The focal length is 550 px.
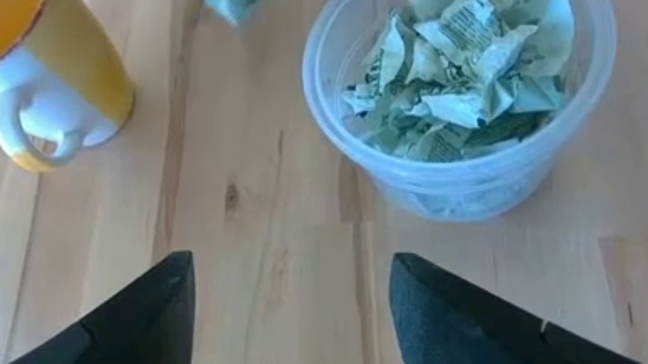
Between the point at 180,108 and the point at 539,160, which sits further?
the point at 180,108

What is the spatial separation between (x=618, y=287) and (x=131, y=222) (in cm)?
24.2

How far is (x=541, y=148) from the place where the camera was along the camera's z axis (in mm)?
181

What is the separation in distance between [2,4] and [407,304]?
298 mm

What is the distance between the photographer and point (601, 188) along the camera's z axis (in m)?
0.254

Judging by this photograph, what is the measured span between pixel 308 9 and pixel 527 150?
7.94 inches

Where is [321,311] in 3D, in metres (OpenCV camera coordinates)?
(-0.002, 0.061, 0.261)

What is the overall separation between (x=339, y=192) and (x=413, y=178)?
0.097 meters

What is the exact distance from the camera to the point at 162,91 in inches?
13.60

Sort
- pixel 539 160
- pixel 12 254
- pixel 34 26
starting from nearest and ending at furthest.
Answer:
pixel 539 160, pixel 34 26, pixel 12 254

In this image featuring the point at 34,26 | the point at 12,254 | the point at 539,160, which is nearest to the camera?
the point at 539,160

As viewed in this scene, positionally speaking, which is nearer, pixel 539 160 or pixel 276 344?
pixel 539 160

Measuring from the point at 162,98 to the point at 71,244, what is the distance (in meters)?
0.109

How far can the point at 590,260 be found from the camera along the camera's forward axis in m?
0.242

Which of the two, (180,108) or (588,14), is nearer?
(588,14)

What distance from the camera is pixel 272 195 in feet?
0.961

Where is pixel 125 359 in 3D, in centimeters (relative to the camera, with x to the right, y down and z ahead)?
(-2.3, 2.1, 6.1)

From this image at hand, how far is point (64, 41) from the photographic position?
269 mm

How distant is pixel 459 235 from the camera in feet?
0.852

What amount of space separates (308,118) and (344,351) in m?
0.128

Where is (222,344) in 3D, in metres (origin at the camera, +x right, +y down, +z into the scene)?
(-0.051, 0.081, 0.266)

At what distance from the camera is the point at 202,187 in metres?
0.306

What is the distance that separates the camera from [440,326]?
0.286 feet
